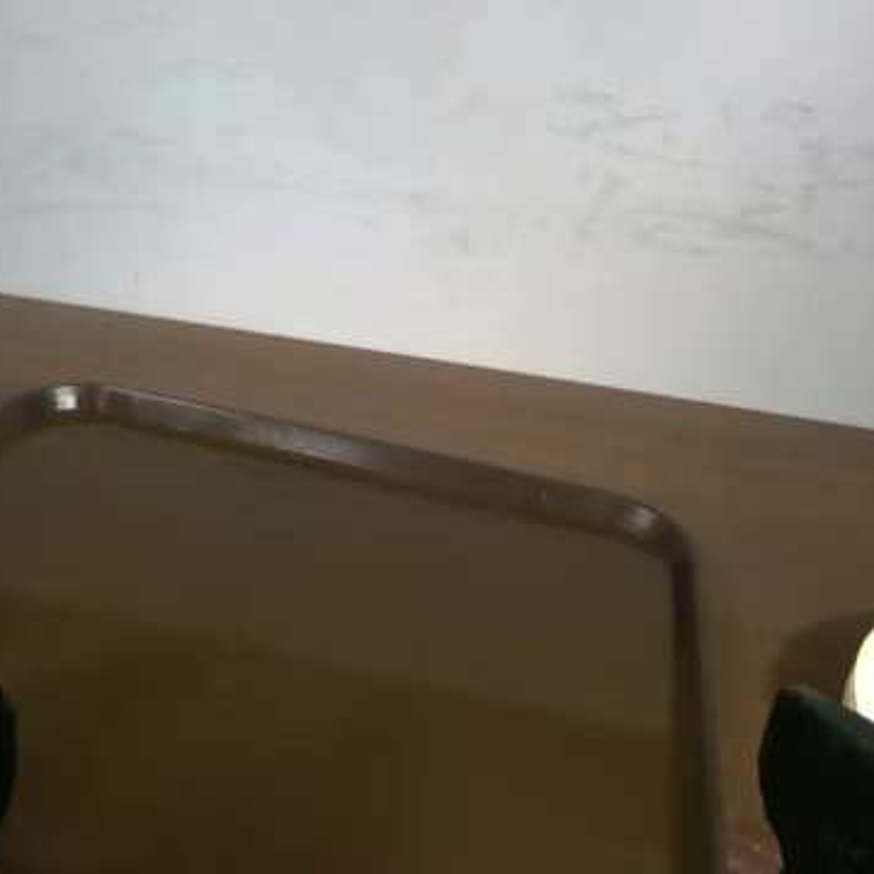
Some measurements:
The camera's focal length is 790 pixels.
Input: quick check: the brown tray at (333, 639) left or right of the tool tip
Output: Left!
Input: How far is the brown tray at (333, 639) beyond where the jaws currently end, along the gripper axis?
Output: Roughly 20.4 centimetres.
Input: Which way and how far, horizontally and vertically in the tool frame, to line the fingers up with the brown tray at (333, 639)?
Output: Left 2.3 centimetres, down 15.4 centimetres.
